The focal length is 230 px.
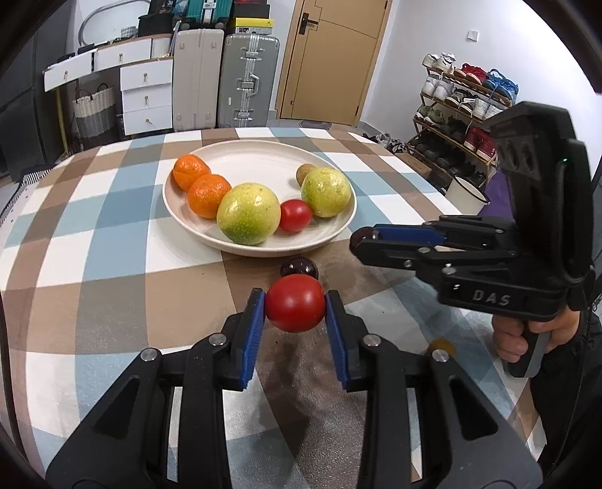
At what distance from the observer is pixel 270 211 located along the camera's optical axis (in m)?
0.202

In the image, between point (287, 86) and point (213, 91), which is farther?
point (287, 86)

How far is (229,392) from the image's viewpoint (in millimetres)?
130

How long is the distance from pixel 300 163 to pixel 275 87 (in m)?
2.116

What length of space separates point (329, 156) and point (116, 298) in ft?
1.376

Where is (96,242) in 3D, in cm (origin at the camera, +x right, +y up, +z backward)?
(-22.2, -0.7, -18.9)

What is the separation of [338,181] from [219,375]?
0.224m

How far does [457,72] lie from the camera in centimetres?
104.4

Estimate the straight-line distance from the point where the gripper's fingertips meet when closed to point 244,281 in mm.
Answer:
86

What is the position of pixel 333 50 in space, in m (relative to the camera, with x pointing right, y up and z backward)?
(0.395, 1.908, -1.782)

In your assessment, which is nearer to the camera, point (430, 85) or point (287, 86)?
point (430, 85)

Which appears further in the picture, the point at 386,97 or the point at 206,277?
the point at 386,97

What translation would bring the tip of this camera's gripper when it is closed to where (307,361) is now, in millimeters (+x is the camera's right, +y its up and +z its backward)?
(11, -62, -30)

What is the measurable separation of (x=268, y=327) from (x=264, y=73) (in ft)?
5.457

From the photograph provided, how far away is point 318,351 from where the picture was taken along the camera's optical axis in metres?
0.168

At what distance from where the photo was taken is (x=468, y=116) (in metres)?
1.124

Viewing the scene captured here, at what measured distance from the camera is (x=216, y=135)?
41.8 cm

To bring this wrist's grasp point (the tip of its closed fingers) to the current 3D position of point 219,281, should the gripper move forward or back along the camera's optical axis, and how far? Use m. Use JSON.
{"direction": "forward", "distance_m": 0.066}

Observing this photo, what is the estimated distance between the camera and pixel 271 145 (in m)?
0.352

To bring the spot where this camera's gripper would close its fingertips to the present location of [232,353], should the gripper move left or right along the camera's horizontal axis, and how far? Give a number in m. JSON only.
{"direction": "left", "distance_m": 0.022}

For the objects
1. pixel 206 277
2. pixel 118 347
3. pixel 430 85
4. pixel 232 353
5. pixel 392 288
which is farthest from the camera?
pixel 430 85

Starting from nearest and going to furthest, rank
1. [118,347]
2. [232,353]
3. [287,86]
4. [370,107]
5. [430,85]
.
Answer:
1. [232,353]
2. [118,347]
3. [430,85]
4. [287,86]
5. [370,107]

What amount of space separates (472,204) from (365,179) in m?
1.186

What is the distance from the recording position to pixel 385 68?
1.987 m

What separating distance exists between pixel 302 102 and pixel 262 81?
913 mm

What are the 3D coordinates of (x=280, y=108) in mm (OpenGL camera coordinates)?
(-142, 1326, -2135)

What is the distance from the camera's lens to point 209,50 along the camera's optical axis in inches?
42.95
